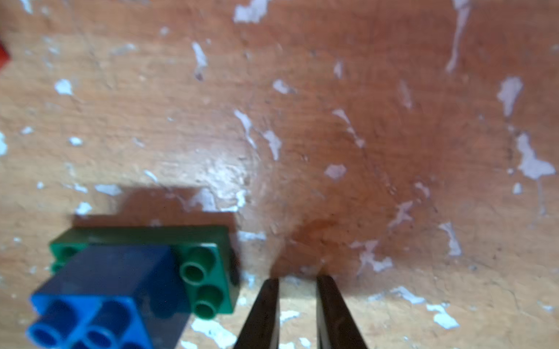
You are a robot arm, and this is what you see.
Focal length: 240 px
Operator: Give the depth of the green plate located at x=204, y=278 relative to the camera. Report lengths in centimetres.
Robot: 8.7
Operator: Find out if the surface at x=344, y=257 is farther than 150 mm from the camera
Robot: No.
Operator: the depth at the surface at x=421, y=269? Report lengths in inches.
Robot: 3.5
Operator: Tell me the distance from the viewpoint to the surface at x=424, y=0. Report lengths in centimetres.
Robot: 5.5
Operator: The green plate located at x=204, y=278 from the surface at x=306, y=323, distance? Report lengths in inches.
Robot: 2.0
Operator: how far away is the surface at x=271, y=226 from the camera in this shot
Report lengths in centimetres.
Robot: 9.1
